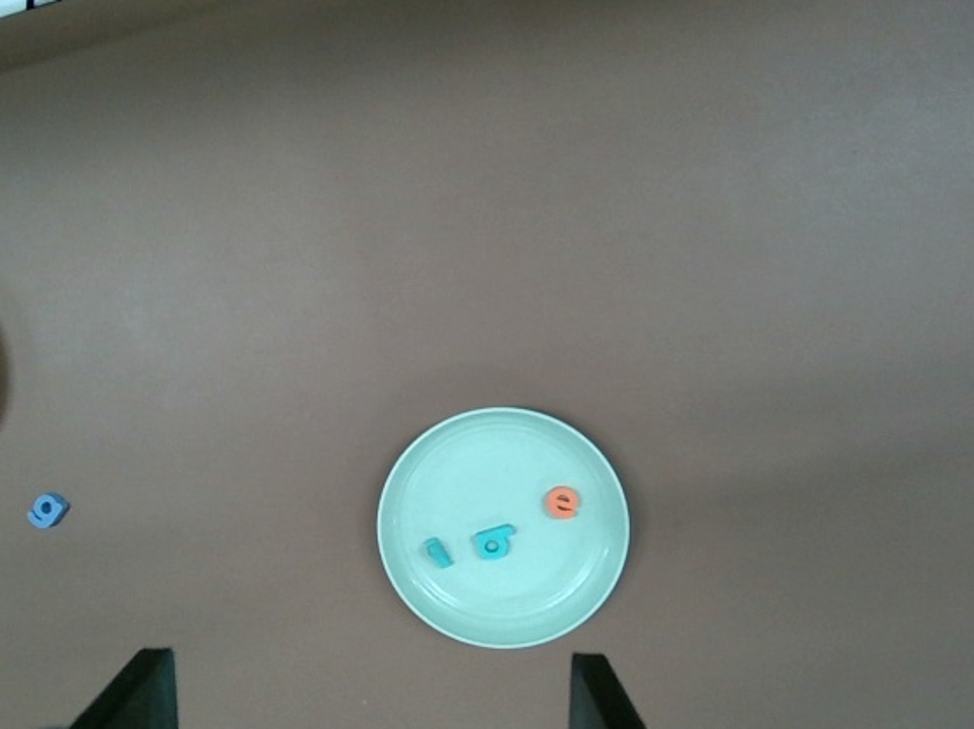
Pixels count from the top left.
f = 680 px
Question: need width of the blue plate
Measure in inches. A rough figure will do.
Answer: roughly 8 in

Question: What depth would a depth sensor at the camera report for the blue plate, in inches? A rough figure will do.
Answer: It's about 22 in away.

